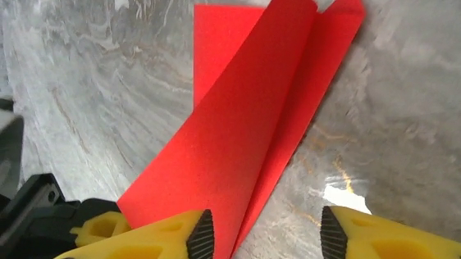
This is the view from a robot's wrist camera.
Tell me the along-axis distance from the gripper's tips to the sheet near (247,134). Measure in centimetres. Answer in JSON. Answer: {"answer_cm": 2.5}
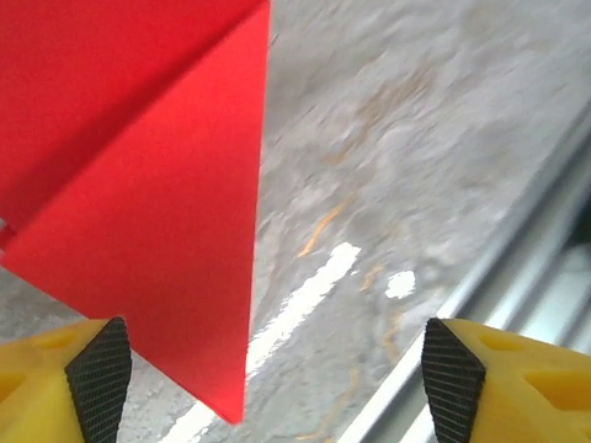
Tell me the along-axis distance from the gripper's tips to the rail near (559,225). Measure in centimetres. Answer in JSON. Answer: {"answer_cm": 14.3}
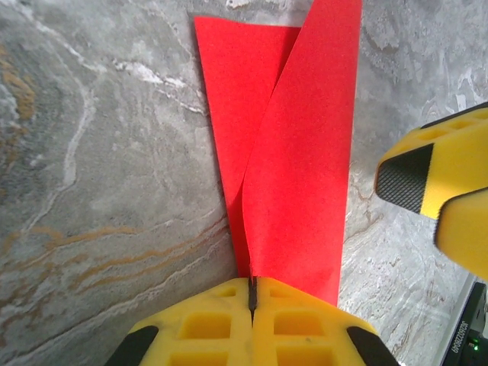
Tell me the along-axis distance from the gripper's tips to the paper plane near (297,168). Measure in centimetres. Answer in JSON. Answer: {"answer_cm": 3.1}
